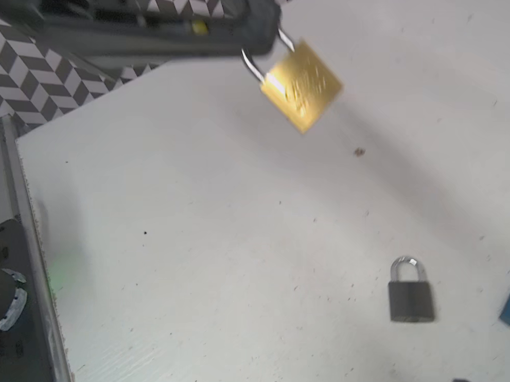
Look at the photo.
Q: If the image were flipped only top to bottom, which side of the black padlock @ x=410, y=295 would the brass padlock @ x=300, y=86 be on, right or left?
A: left
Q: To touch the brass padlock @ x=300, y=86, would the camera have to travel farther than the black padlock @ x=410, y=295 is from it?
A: no
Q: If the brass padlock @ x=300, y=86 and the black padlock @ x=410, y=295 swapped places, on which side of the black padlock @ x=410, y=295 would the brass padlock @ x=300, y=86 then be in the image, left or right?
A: right
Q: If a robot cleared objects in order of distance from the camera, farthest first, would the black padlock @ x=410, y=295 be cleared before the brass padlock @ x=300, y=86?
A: yes
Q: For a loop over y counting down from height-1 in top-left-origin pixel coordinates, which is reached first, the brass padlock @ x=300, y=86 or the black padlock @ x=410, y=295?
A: the black padlock
